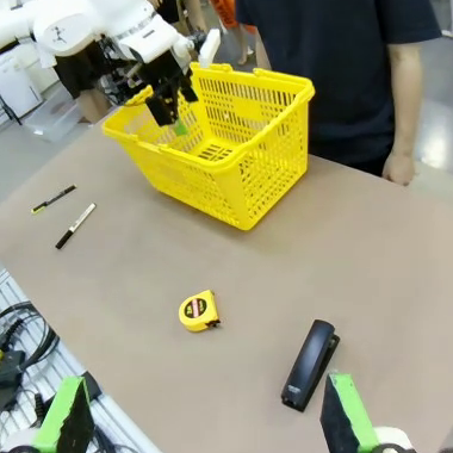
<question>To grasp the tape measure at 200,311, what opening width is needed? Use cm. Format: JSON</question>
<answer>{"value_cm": 6.2}</answer>
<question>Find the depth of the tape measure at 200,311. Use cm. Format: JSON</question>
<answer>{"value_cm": 66.5}</answer>
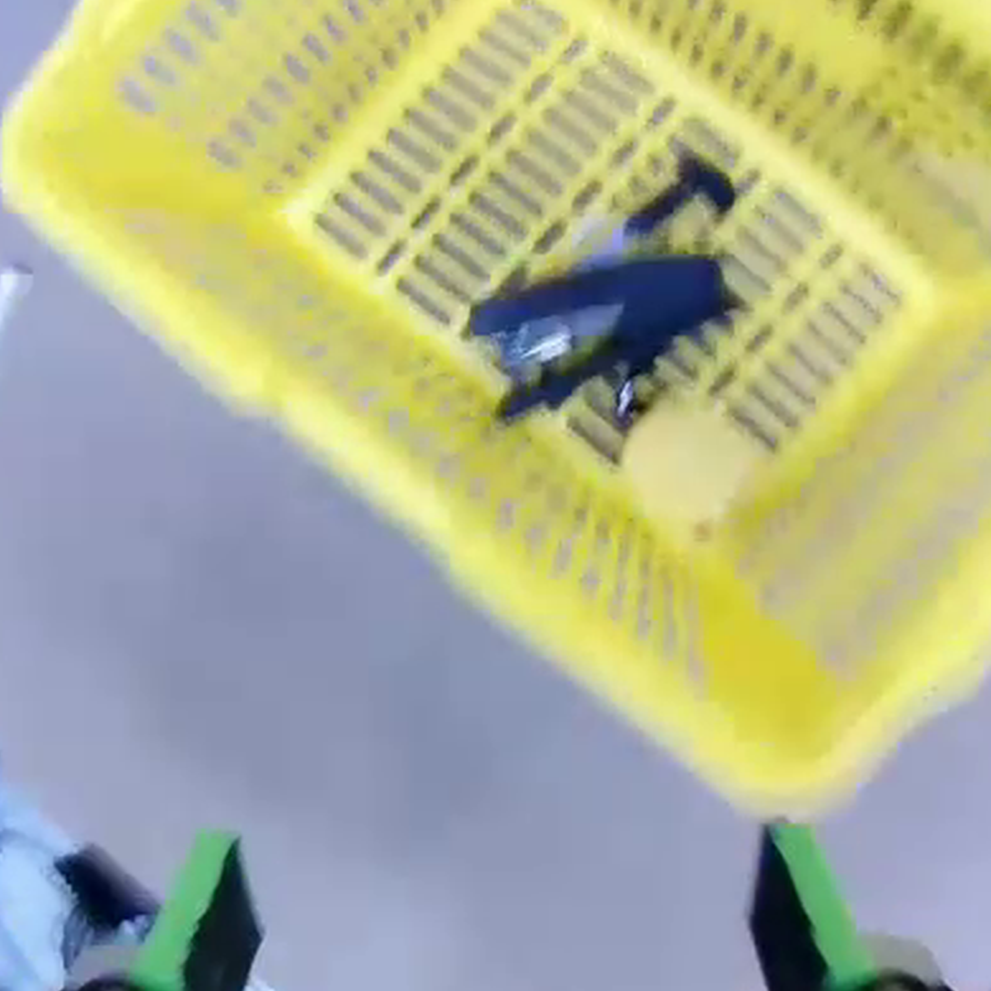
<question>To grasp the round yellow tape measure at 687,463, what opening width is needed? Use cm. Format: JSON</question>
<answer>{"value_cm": 5.8}</answer>
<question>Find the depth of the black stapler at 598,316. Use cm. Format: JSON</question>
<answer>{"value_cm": 38.5}</answer>
